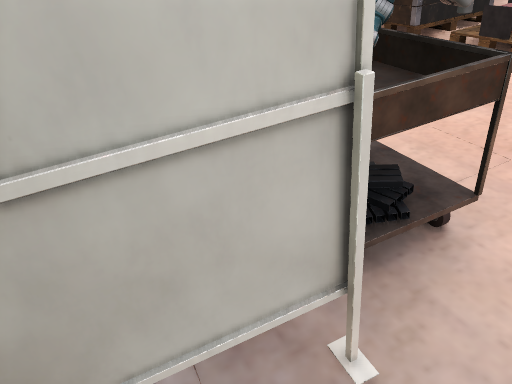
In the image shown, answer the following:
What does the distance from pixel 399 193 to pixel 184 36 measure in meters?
1.142

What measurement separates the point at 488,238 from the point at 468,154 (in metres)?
0.752

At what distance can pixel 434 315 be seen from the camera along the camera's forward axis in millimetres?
1359

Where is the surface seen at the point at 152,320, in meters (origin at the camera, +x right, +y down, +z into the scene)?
(-0.226, 0.281, 0.873)

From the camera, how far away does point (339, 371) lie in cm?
122.1

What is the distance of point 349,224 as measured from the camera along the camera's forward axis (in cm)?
101.1

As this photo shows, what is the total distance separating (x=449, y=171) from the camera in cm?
211.3

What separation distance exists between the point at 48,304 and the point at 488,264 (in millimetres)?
1501

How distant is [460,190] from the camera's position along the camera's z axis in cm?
161.4

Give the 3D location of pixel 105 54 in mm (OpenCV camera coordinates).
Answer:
(-224, -205, 596)

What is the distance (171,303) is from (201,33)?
0.559 metres

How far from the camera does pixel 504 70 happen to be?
4.291ft

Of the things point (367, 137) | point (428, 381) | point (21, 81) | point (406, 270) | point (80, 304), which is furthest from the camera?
point (406, 270)

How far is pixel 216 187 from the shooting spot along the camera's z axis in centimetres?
78.8

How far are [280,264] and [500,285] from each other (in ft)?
3.151

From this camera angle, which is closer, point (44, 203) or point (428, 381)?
point (44, 203)

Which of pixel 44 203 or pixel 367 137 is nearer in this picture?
pixel 44 203

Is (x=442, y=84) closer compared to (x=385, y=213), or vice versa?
(x=442, y=84)

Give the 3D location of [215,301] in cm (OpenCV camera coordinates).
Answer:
(-9.4, 25.5, 93.0)

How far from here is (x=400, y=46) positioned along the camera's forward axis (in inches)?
67.29

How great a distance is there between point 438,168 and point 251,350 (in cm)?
145.3

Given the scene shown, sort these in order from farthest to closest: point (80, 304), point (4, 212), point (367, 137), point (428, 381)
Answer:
point (428, 381), point (367, 137), point (80, 304), point (4, 212)

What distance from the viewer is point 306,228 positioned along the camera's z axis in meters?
0.951
